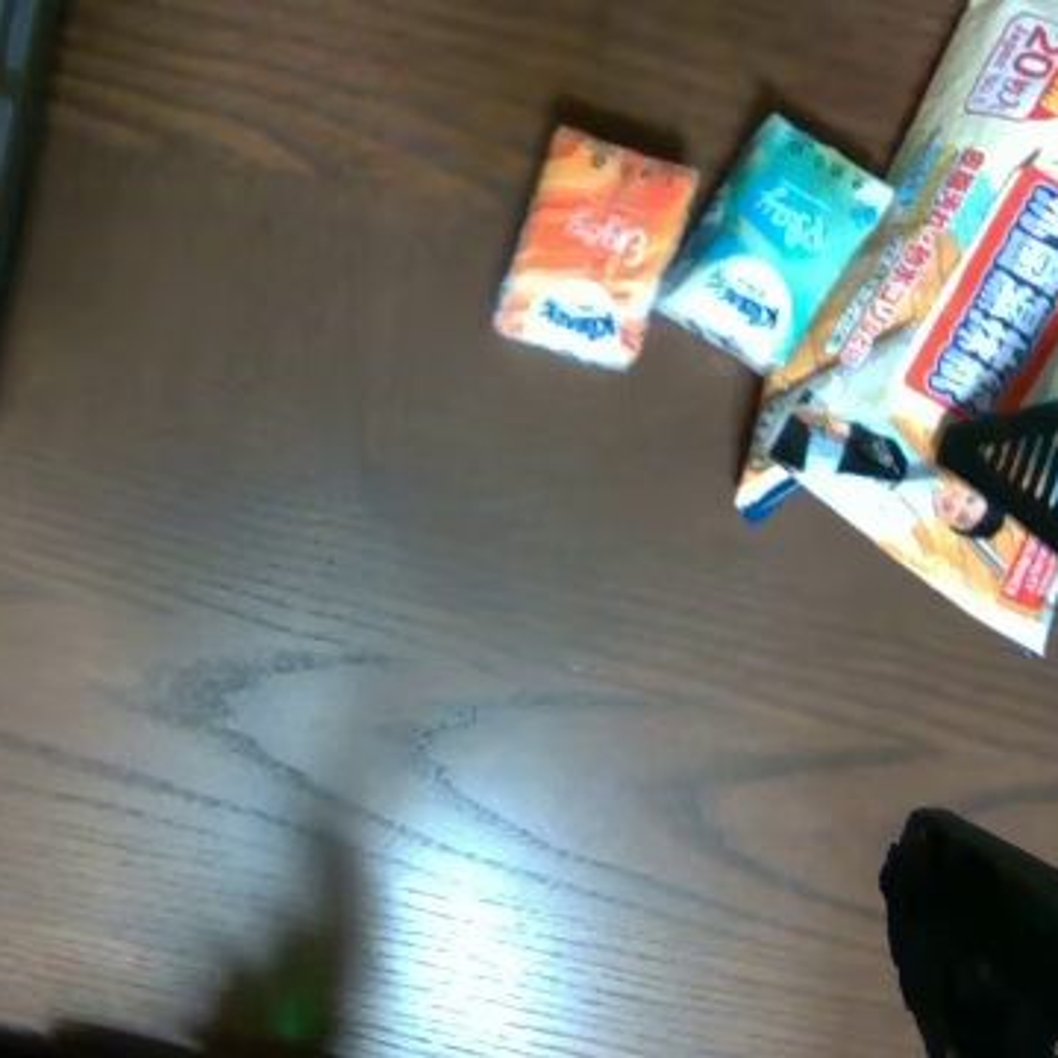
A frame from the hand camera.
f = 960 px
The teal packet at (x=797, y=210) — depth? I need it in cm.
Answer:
32.5 cm
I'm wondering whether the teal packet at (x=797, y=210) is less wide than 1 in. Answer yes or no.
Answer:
No
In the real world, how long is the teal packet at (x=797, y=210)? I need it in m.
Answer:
0.075 m
